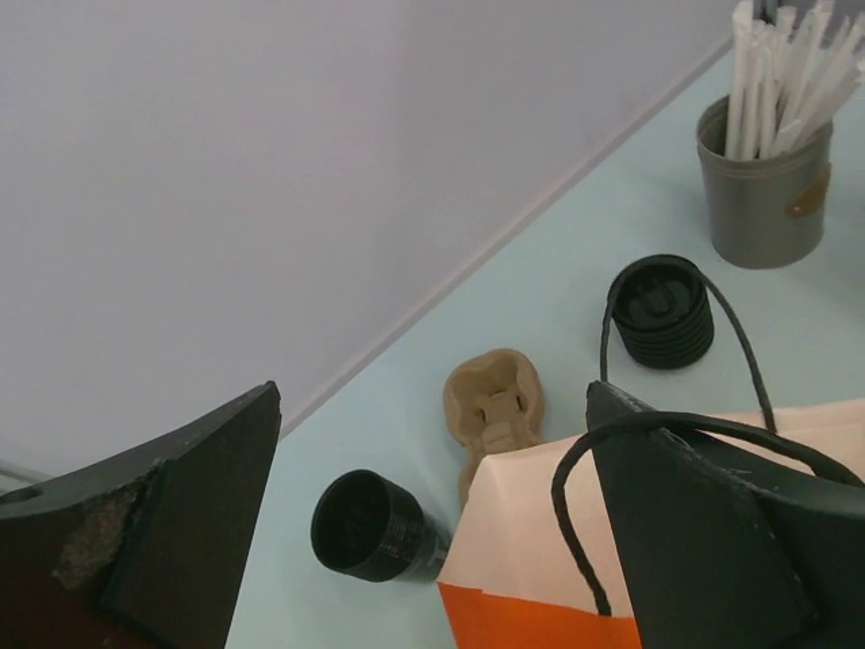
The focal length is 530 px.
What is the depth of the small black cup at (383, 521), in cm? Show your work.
Physical size ≈ 8.3 cm
Edge pixels: (365, 578), (396, 486)
Size in pixels = √((396 − 365)² + (578 − 486)²) = 97 px
Distance = focal length × physical size / size in pixels = 530 × 8.3 / 97 = 45.4 cm
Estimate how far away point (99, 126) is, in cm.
48.7
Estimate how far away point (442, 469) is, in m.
0.62
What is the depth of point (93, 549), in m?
0.07
